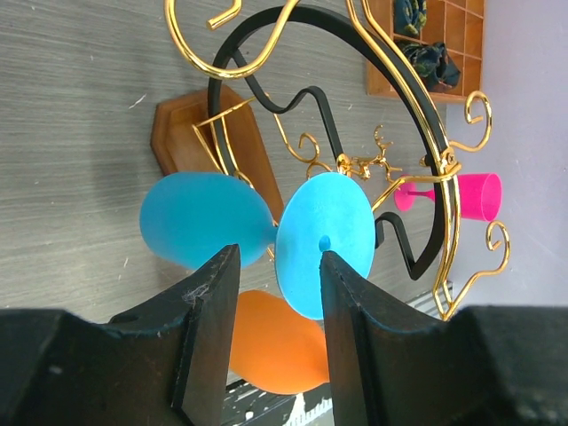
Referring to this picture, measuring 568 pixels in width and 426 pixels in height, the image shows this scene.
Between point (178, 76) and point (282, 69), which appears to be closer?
point (178, 76)

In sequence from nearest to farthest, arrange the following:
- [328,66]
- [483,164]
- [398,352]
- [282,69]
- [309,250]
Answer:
[398,352] → [309,250] → [282,69] → [328,66] → [483,164]

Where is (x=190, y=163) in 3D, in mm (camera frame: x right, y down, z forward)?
(-106, -57, 394)

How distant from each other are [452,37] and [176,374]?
0.821m

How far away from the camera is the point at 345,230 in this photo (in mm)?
187

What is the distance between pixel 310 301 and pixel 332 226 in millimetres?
40

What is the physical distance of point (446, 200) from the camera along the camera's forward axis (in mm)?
223

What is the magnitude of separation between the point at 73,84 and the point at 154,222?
0.183 metres

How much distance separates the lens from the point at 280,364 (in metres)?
0.281

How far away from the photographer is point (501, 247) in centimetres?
77.8

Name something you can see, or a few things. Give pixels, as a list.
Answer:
- blue glass (324, 244)

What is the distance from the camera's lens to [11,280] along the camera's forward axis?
0.317 metres

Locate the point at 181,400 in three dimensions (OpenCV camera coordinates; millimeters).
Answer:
(-21, 38, 70)

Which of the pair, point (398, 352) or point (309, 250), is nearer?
point (398, 352)

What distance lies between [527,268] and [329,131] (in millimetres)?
707

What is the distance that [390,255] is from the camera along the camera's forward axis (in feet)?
2.273

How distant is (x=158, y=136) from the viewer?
1.224 ft

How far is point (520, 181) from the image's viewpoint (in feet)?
2.409
